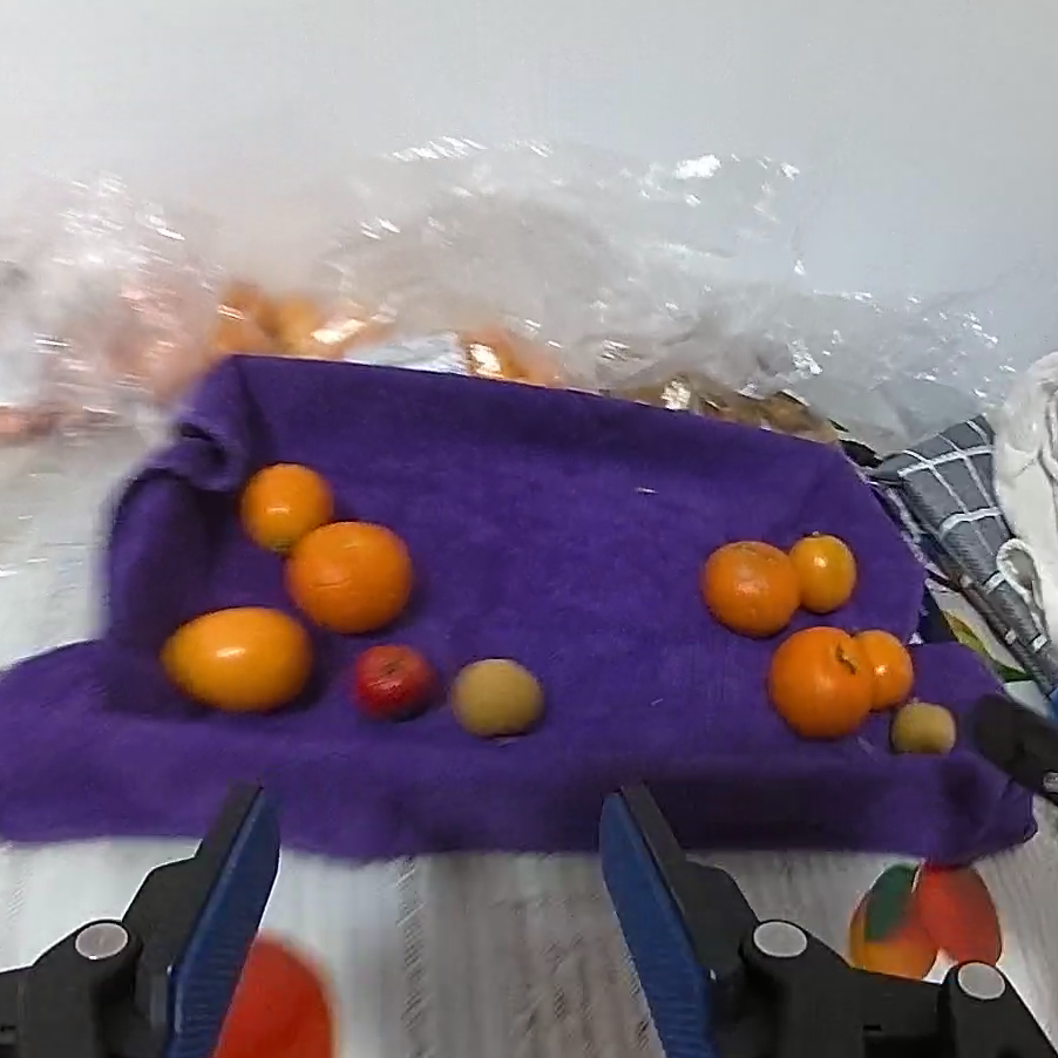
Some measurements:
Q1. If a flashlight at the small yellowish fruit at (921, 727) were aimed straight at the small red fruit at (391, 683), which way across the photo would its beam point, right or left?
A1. left

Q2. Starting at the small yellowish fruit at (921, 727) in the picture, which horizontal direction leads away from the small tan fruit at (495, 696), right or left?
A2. right

